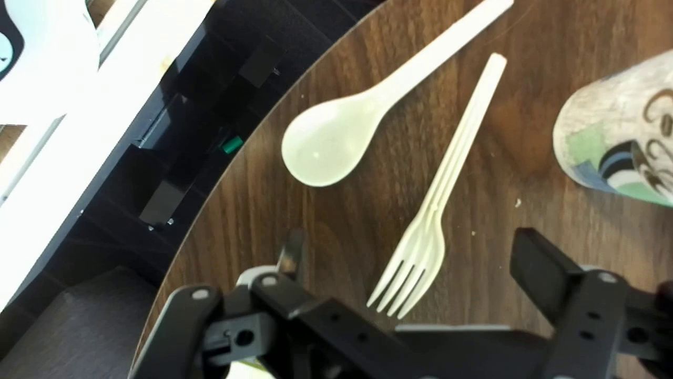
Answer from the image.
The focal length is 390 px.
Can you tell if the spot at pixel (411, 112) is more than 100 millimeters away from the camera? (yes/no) yes
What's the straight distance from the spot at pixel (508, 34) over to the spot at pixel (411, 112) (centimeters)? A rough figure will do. Just about 7 centimeters.
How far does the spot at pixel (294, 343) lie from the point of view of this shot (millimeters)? The spot at pixel (294, 343) sits about 96 millimeters away.
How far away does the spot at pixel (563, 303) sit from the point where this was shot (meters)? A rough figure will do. Close to 0.13 meters.
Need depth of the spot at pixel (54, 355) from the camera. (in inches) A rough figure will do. Maybe 33 inches.
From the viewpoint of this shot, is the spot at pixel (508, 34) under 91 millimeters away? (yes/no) no
